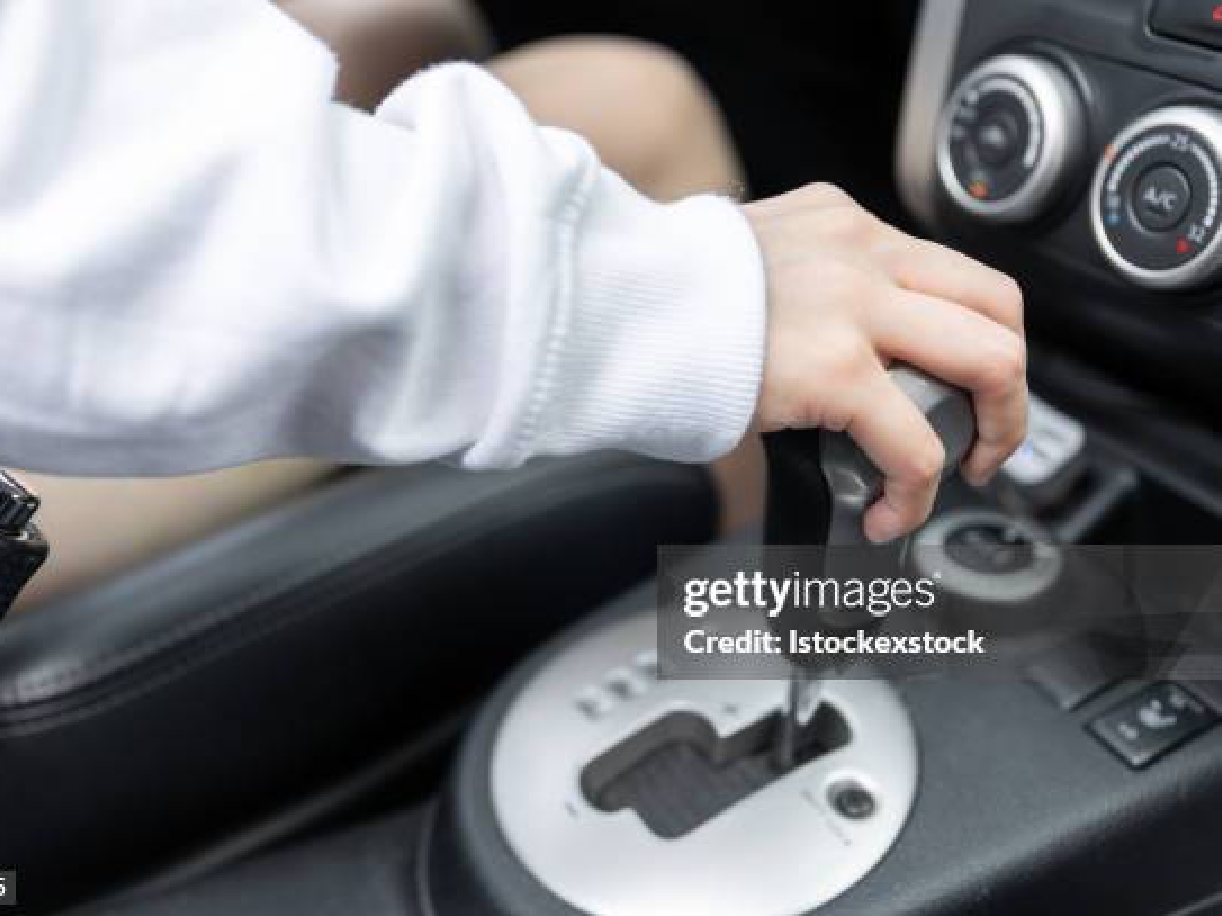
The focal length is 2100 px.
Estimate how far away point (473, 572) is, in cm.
85.0
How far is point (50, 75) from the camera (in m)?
0.607
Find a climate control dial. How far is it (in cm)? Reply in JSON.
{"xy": [1009, 138], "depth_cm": 75.5}
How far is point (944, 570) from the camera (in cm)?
78.2
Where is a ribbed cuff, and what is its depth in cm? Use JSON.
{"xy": [653, 331], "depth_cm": 64.7}
